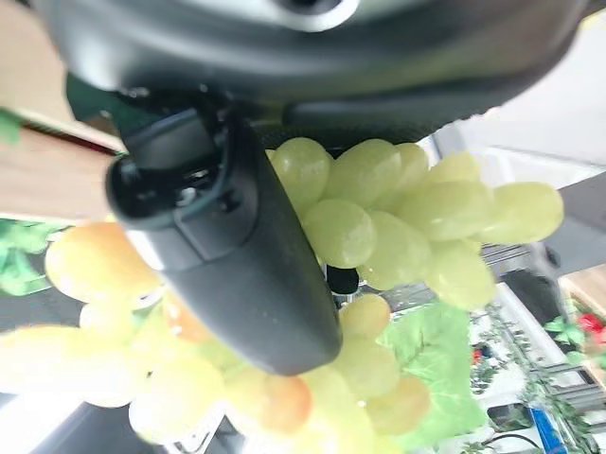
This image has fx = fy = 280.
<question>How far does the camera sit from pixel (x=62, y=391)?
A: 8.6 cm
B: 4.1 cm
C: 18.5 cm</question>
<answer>A</answer>
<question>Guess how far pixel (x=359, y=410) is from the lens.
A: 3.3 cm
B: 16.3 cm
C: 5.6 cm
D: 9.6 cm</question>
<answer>D</answer>
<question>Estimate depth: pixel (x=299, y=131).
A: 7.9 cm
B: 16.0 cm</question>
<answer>A</answer>
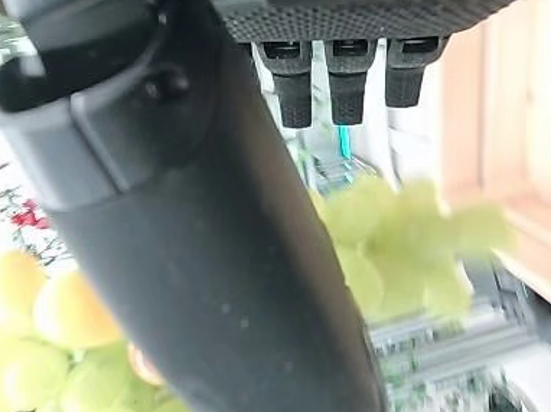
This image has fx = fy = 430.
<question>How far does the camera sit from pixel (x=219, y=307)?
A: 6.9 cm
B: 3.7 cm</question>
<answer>A</answer>
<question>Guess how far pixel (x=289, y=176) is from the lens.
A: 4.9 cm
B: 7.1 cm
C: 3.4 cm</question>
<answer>B</answer>
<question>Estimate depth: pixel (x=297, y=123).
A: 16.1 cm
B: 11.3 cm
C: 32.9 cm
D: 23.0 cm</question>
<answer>A</answer>
